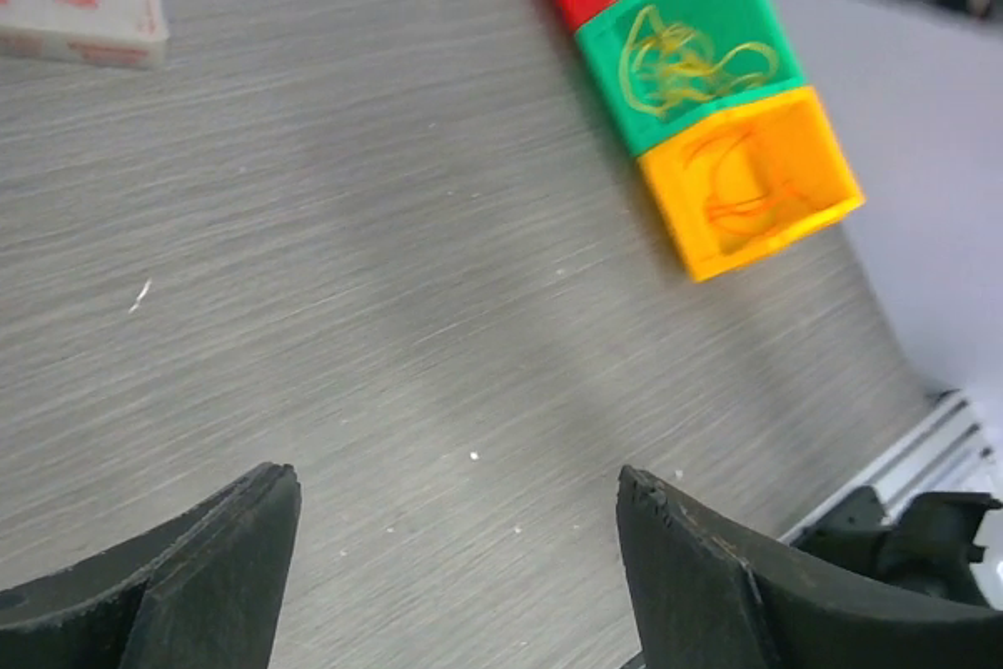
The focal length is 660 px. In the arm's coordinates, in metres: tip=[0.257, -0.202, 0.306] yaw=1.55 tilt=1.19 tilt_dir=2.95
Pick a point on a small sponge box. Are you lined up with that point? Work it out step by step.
Small sponge box: pixel (104, 30)
Spot straight below the gripper: (275, 546)
Offset right in the picture ≈ -0.131 m
Offset up in the picture ≈ 0.302 m
Picture right, in the arm's axes = (cos(yaw), sin(yaw)) = (cos(1.55), sin(1.55)) = (0.021, 1.000)
Picture up, in the arm's axes = (-sin(yaw), cos(yaw)) = (-1.000, 0.021)
Move = offset right · picture right + offset up · picture up = -0.131 · (0.021, 1.000) + 0.302 · (-1.000, 0.021) = (-0.305, -0.125) m
New position = tip + move = (0.257, -0.202) + (-0.305, -0.125) = (-0.048, -0.327) m
Length of the move = √((-0.305)² + (-0.125)²) = 0.330 m
Lined up (within 0.02 m)? 0.330 ≥ 0.02, so no
